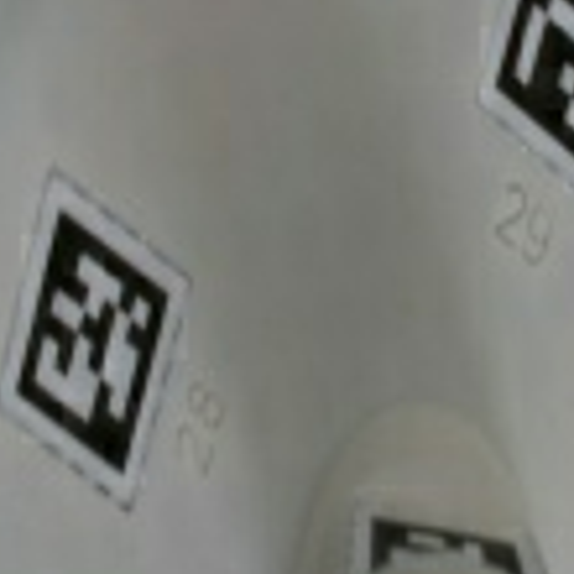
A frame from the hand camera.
**How far does pixel 545,106 sit from pixel 336,33, in cm? Round it. Don't use digits.**
Four centimetres.

**Would pixel 545,106 be more than 20 centimetres from the camera in this shot?**
No.

**How far back from the lens is pixel 435,148, in cm? Round it. Don't use digits.**
Fourteen centimetres.

**How far is pixel 347,138 from me, looking through this camera, in cm? Round it. Don't use digits.**
Fourteen centimetres.

